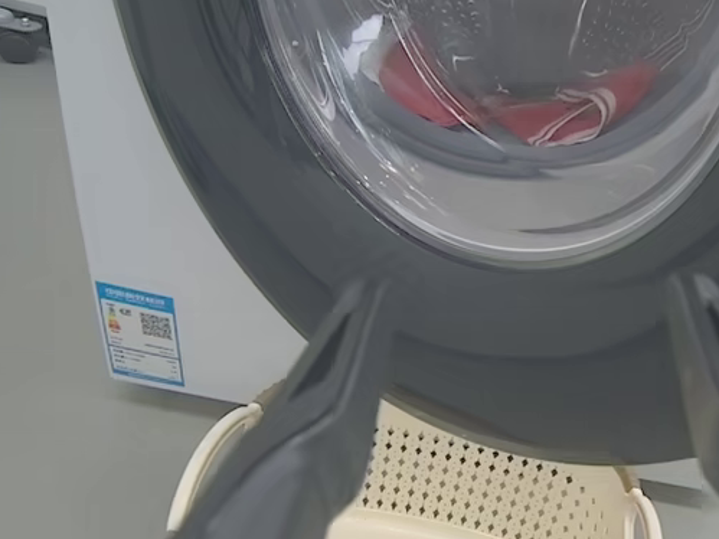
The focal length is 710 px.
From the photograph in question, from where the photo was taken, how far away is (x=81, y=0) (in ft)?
1.616

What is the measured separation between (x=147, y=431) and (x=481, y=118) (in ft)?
1.382

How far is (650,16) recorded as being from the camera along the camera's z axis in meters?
0.421

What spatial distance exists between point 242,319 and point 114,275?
110 millimetres

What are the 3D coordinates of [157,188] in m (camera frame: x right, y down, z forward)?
(-0.145, -0.062, 0.564)

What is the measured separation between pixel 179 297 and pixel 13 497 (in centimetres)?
20.1

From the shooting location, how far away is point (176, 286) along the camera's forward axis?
61.6 cm

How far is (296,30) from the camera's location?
1.508ft

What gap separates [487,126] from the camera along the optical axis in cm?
48.9

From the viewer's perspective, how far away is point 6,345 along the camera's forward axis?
763 mm

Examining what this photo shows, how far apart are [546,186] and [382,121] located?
12.2cm

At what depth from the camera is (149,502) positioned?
0.636m

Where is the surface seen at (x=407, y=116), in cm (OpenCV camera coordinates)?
(3.3, -10.6, 48.5)

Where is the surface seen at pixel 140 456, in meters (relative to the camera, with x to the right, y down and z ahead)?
(-0.182, 0.159, 0.672)

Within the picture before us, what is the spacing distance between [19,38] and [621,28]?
1.096 meters

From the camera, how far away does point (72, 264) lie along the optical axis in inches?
34.08

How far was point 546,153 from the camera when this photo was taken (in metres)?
0.470
